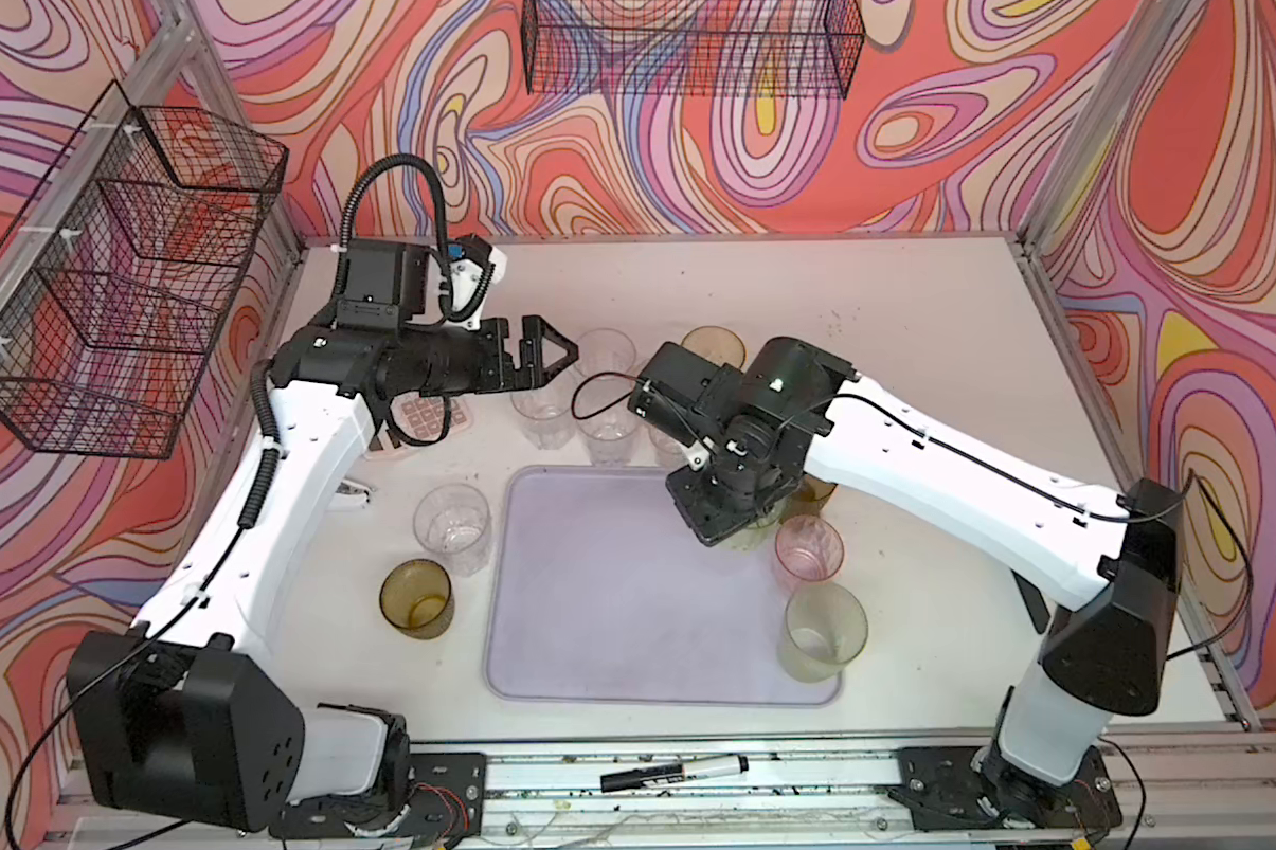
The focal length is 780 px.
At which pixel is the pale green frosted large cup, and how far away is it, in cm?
(824, 627), 83.7 cm
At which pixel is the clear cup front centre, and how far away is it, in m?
(644, 643), 0.841 m
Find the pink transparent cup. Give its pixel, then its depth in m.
(810, 547), 0.891 m
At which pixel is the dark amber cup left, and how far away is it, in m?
(417, 598), 0.857 m
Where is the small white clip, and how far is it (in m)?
(354, 496), 0.935 m
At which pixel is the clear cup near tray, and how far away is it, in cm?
(453, 521), 91.6 cm
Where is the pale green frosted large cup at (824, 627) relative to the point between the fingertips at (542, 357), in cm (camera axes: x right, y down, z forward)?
29.8, 29.4, 5.2
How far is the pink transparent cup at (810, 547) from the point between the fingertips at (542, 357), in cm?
38.6
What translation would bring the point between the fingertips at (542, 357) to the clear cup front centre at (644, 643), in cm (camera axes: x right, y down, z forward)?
10.4, 31.3, 5.6
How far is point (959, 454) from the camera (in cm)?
47.8
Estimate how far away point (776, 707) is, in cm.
80.3
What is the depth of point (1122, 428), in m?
1.068
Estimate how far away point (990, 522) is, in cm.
46.5
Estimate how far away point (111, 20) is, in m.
0.848
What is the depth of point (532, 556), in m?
0.915
